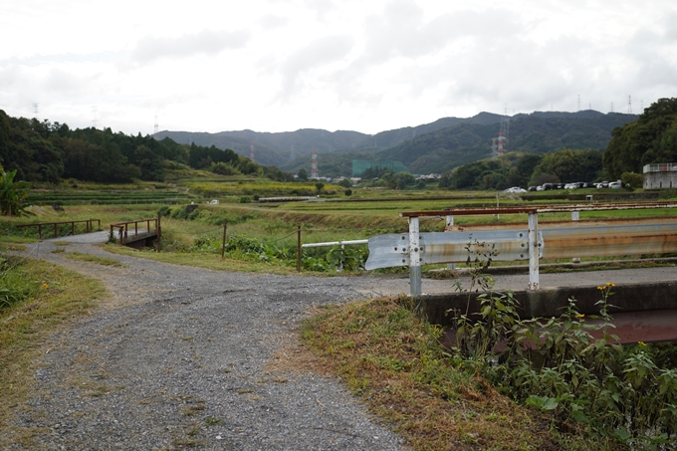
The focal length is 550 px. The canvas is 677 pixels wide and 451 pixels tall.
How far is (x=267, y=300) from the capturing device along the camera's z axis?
7.71m

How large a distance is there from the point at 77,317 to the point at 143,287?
235 cm

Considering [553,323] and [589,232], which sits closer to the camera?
[553,323]

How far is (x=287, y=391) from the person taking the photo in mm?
4551

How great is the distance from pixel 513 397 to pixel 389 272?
18.5 feet

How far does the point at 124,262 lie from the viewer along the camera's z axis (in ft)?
45.2

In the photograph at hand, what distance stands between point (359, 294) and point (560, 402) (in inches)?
142

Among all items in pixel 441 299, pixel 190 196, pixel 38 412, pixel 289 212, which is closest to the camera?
pixel 38 412

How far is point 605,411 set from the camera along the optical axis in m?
4.72

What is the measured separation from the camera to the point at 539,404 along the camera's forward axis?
431 centimetres

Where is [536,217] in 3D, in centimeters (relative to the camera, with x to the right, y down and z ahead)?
(233, -9, 655)

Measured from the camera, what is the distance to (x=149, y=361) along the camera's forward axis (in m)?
5.30

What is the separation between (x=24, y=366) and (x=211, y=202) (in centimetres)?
5751

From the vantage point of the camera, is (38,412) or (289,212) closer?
(38,412)

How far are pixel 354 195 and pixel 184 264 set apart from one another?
65955mm

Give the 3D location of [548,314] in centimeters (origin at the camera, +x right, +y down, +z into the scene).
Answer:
(248, 105, 657)

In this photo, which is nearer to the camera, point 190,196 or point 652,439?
point 652,439

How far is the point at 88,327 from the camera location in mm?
6727

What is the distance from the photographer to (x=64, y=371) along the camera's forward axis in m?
5.07

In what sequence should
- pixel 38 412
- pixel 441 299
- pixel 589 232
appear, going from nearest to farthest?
pixel 38 412 < pixel 441 299 < pixel 589 232

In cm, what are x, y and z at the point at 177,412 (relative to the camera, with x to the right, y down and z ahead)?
(-120, 140, 414)

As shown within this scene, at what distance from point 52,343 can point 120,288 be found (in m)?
3.59

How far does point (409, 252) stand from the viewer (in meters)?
6.25
